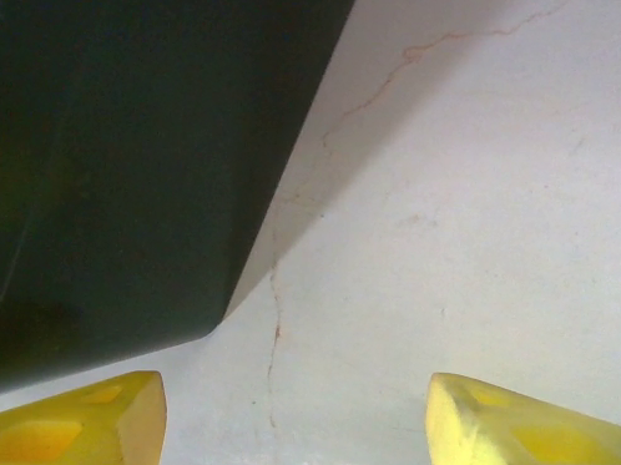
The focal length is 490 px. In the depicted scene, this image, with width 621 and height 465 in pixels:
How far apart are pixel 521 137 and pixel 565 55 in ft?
0.062

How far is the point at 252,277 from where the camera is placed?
130 mm

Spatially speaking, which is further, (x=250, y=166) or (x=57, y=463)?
(x=250, y=166)

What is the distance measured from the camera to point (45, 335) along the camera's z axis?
0.080m

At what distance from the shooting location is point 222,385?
13.3 cm

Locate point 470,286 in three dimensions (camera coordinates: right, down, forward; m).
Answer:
(0.035, 0.012, 0.110)

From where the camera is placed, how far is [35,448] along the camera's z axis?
7.2cm

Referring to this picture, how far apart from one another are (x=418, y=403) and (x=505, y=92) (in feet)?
0.236

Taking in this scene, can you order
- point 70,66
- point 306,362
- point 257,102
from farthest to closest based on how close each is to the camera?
point 306,362 > point 257,102 > point 70,66

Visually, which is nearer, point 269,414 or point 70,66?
point 70,66

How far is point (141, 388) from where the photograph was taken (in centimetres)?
8.2

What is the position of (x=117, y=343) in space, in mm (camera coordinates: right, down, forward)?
(-39, 23, 98)

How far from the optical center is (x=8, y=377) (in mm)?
77

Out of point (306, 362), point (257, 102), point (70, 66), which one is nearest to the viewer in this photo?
point (70, 66)

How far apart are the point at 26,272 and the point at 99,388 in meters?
0.025

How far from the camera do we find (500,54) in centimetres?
10.8

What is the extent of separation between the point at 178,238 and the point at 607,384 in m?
0.091

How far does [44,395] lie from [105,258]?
103mm

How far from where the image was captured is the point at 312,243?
0.124 metres

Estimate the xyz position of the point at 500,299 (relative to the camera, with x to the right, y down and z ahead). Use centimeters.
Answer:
(4.1, 1.4, 10.7)

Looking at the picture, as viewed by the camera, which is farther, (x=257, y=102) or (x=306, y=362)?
(x=306, y=362)

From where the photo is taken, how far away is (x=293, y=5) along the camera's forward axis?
99 millimetres
